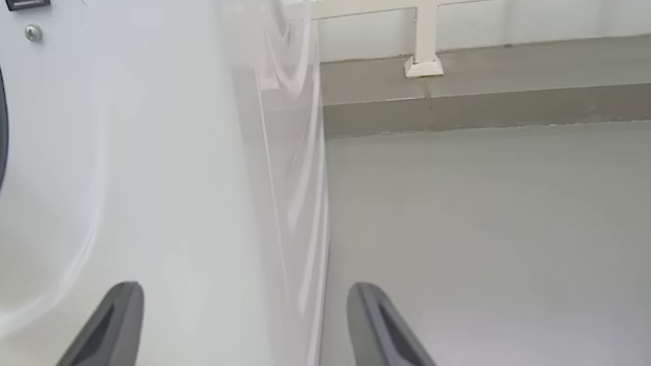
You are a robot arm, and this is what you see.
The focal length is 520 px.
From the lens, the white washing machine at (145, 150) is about 0.238 meters away.
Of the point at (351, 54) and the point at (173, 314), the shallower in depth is the point at (173, 314).
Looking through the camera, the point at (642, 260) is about 0.669 meters away.
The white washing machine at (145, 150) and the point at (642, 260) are 0.639 meters apart.
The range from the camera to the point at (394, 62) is 1.049 meters.
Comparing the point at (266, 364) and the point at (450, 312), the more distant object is the point at (450, 312).
